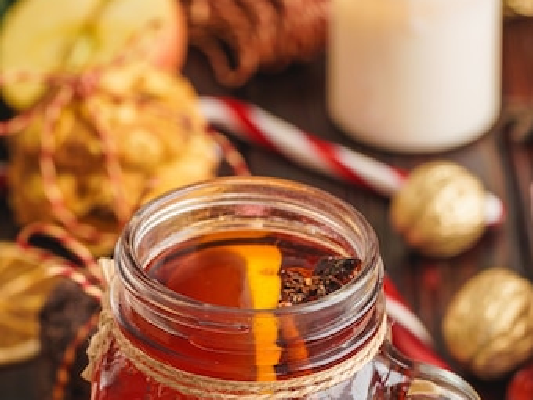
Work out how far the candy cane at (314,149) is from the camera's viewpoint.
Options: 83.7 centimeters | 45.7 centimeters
83.7 centimeters
